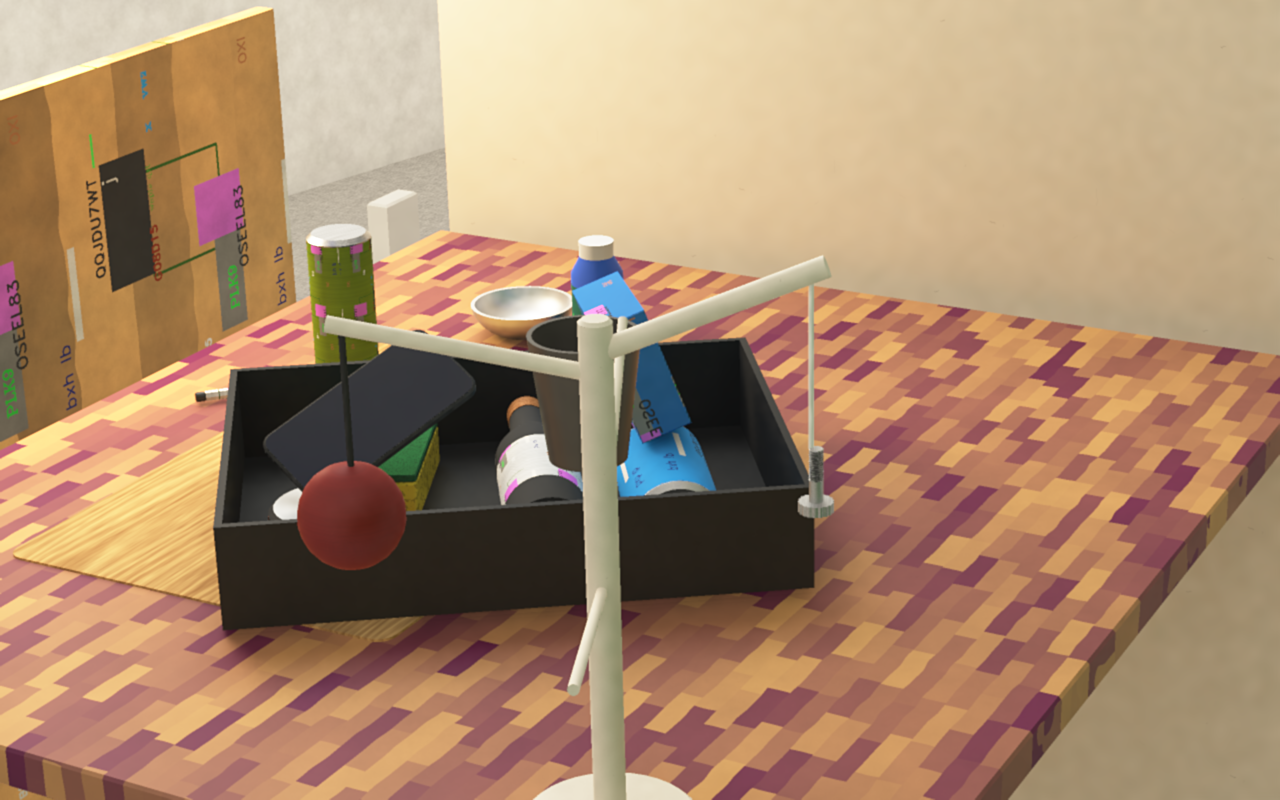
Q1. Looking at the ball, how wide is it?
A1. about 0.06 m

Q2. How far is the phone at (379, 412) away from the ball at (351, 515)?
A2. about 0.47 m

